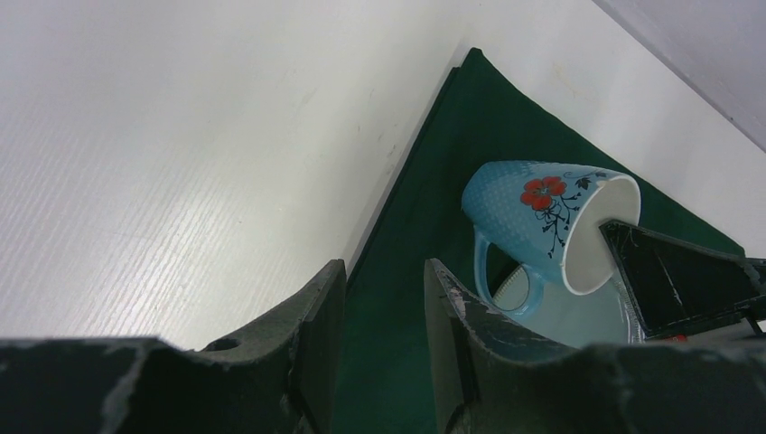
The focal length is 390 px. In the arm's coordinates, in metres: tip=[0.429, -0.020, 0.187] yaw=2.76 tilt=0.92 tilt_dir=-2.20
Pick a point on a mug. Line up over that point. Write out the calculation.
Mug: pixel (538, 205)
Going straight down, the gripper lands at: (320, 242)
Gap right in the image: about 0.126 m
Gap up in the image: about 0.027 m
Image right, in the arm's axes = (cos(yaw), sin(yaw)) = (cos(2.76), sin(2.76)) = (-0.928, 0.372)
Image up, in the arm's axes = (-sin(yaw), cos(yaw)) = (-0.372, -0.928)
Move = gap right * image right + gap up * image up = 0.126 * (-0.928, 0.372) + 0.027 * (-0.372, -0.928) = (-0.127, 0.022) m
Goal = tip + move = (0.429, -0.020) + (-0.127, 0.022) = (0.302, 0.002) m
Length of the move = sqrt((-0.127)^2 + 0.022^2) = 0.129 m
Lined up already (within 0.02 m)? 0.129 >= 0.02, so no
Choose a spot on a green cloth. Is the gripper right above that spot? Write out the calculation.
Green cloth: pixel (488, 126)
Going straight down, the gripper lands at: (320, 242)
Gap right in the image: about 0.149 m
Gap up in the image: about 0.101 m
Image right, in the arm's axes = (cos(yaw), sin(yaw)) = (cos(2.76), sin(2.76)) = (-0.928, 0.372)
Image up, in the arm's axes = (-sin(yaw), cos(yaw)) = (-0.372, -0.928)
Move = gap right * image right + gap up * image up = 0.149 * (-0.928, 0.372) + 0.101 * (-0.372, -0.928) = (-0.176, -0.038) m
Goal = tip + move = (0.429, -0.020) + (-0.176, -0.038) = (0.253, -0.058) m
Length of the move = sqrt((-0.176)^2 + (-0.038)^2) = 0.180 m
Lined up (within 0.02 m)? 0.180 >= 0.02, so no
